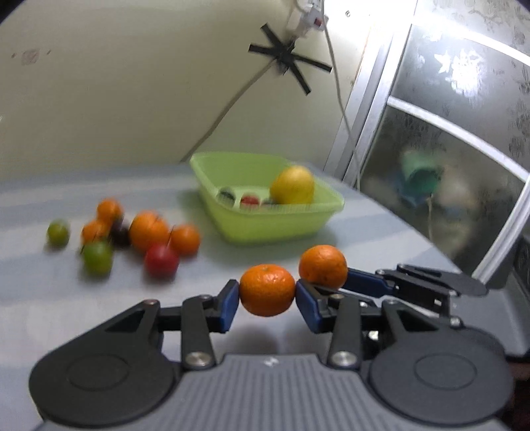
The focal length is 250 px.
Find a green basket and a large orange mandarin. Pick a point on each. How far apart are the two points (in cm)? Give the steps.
Green basket: at (243, 172), depth ≈ 38.4 cm
Large orange mandarin: at (265, 286), depth ≈ 13.5 cm
Gap across the image ≈ 12.7 cm
Depth gap = 38.4 − 13.5 = 24.9 cm
Straight-line distance = √(gap across the image² + depth gap²) = √(12.7² + 24.9²) = 28.0 cm
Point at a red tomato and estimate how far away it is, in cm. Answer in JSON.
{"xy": [161, 261], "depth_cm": 18.5}
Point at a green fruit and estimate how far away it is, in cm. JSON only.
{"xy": [98, 255], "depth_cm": 16.3}
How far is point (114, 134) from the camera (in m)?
0.342
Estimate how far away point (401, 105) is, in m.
0.524
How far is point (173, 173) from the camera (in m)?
0.397
